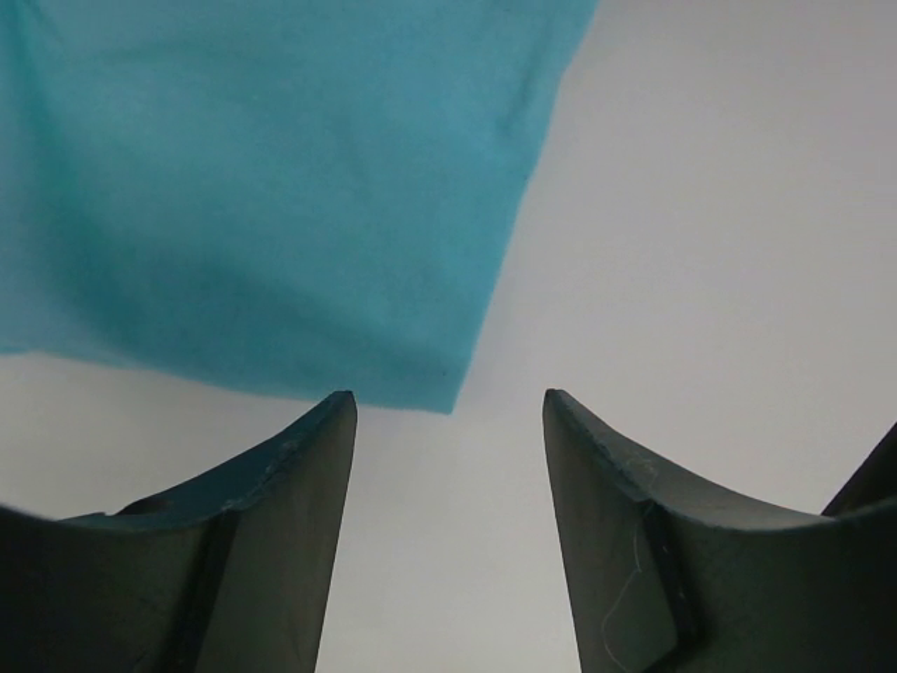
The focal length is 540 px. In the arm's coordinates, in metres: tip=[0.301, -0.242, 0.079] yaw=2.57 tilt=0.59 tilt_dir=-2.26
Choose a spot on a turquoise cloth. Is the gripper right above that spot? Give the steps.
Turquoise cloth: at (259, 195)
Where the gripper would land: (442, 342)
Offset right in the picture ≈ -0.065 m
Offset up in the picture ≈ 0.057 m
Picture right, in the arm's axes = (cos(yaw), sin(yaw)) = (cos(2.57), sin(2.57)) = (-0.841, 0.541)
Picture up, in the arm's axes = (-sin(yaw), cos(yaw)) = (-0.541, -0.841)
Move = offset right × picture right + offset up × picture up = -0.065 × (-0.841, 0.541) + 0.057 × (-0.541, -0.841) = (0.024, -0.083) m
New position = tip + move = (0.301, -0.242) + (0.024, -0.083) = (0.325, -0.325) m
Distance to move = √(0.024² + (-0.083)²) = 0.086 m
Lined up (within 0.02 m)? 0.086 ≥ 0.02, so no
